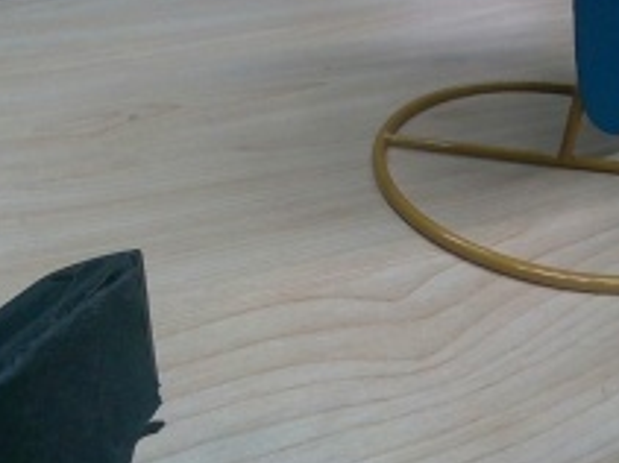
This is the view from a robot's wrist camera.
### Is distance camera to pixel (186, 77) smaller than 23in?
yep

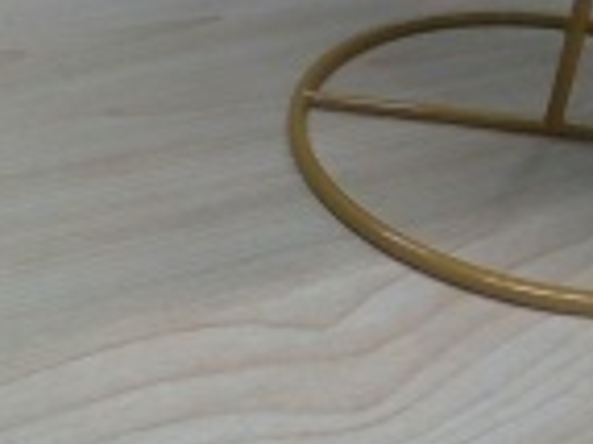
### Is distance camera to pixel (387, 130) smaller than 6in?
nope

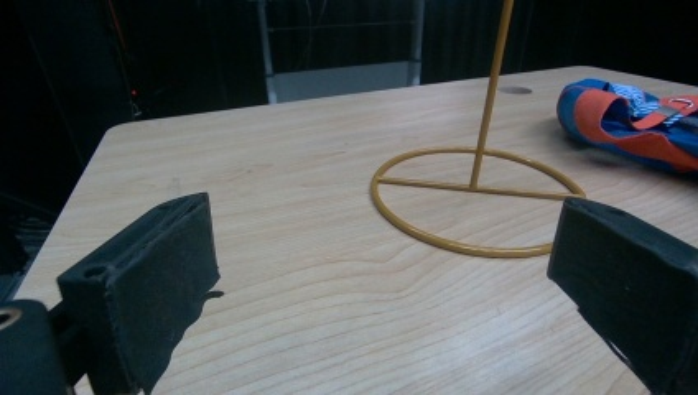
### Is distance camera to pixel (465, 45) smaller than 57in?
nope

